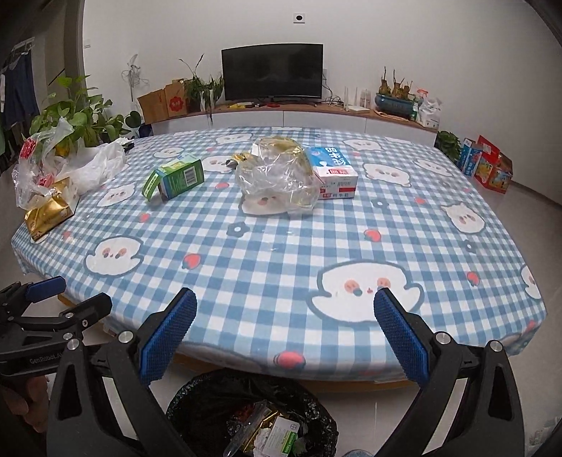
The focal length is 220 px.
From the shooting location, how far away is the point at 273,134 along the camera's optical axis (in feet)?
1.84

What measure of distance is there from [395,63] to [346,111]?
60.4cm

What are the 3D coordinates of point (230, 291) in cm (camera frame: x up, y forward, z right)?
(-6.3, 21.4, -5.1)

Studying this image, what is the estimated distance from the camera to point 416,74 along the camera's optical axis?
1.13 m

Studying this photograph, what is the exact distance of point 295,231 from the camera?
0.909 ft

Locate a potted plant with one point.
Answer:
[78, 118]

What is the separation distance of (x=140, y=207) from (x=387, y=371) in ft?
1.39

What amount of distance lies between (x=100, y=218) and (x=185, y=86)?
1458mm

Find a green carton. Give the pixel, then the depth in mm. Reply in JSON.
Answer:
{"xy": [176, 178], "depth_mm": 329}

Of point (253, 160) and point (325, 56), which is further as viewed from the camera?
point (325, 56)

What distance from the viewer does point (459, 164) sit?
1.46 meters

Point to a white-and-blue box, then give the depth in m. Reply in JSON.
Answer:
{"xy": [332, 172], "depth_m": 0.307}

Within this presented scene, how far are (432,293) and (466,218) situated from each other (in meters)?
0.21

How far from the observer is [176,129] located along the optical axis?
1515 millimetres

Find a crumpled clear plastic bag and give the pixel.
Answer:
[278, 179]

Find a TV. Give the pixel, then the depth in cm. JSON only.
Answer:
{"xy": [273, 72], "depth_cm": 128.0}

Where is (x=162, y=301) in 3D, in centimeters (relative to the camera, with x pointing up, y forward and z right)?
(-7.7, 20.2, -12.7)

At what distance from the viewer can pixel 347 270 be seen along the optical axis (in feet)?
0.75

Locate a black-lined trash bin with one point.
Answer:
[253,419]

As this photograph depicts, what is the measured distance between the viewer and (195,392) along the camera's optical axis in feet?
0.95

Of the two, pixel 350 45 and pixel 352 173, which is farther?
pixel 350 45

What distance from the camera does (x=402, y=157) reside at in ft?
1.51

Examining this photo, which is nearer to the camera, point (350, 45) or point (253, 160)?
point (253, 160)
